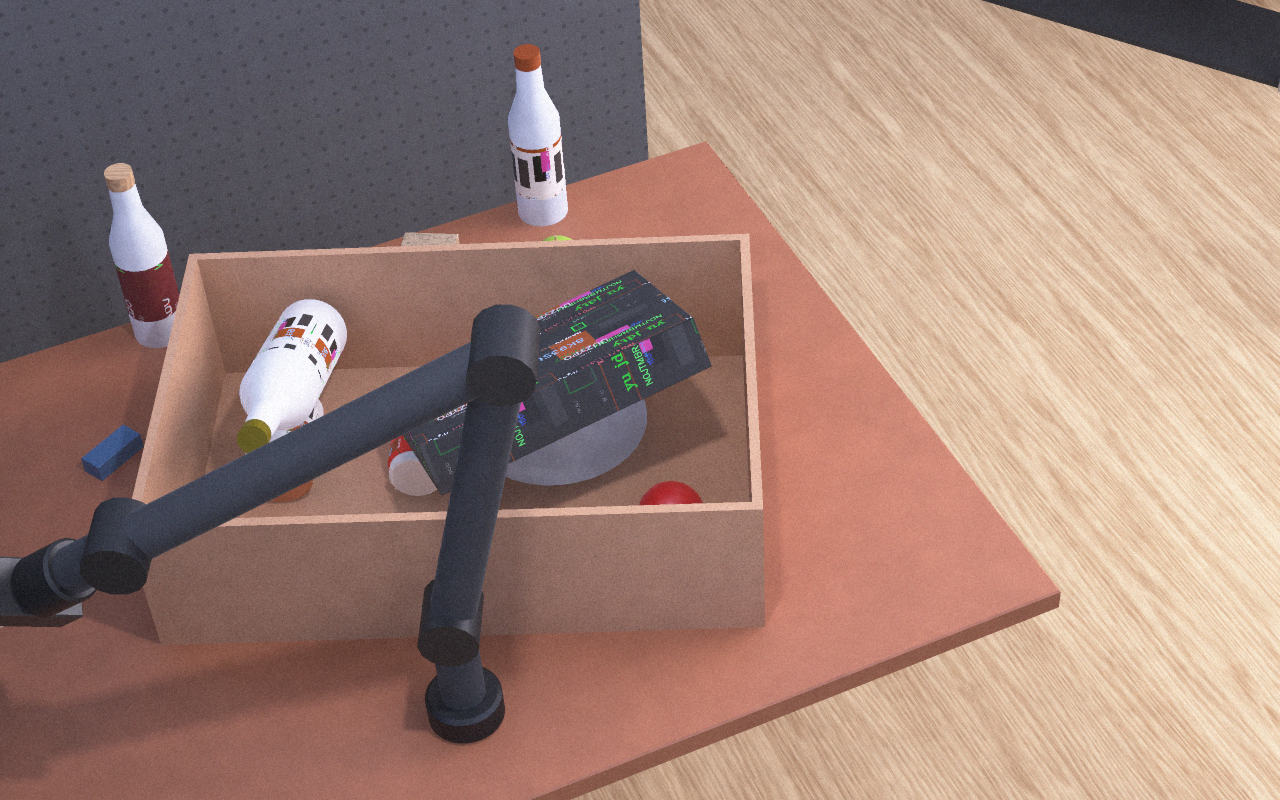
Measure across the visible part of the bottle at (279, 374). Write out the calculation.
Real span ≈ 7.3 cm
Edges: (255, 359), (318, 397)
Apparent span = √((318 - 255)² + (397 - 359)²) = 74 px
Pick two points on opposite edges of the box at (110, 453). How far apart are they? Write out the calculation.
Real span ≈ 6.9 cm
Edges: (87, 472), (137, 432)
Apparent span = √((137 - 87)² + (472 - 432)²) = 64 px
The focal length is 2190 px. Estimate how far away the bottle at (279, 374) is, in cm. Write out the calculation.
Distance from the camera = focal length × real span / apparent span = 2190 × 7.3 / 74 = 216.0 cm
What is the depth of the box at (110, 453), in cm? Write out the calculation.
Distance from the camera = focal length × real span / apparent span = 2190 × 6.9 / 64 = 236.1 cm
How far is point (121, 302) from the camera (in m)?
2.782
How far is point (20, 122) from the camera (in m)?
2.557
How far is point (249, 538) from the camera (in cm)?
206.4
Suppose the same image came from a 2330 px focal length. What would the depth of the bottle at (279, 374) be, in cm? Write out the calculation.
Distance from the camera = focal length × real span / apparent span = 2330 × 7.3 / 74 = 229.9 cm
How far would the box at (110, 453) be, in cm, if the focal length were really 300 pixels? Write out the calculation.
Distance from the camera = focal length × real span / apparent span = 300 × 6.9 / 64 = 32.3 cm
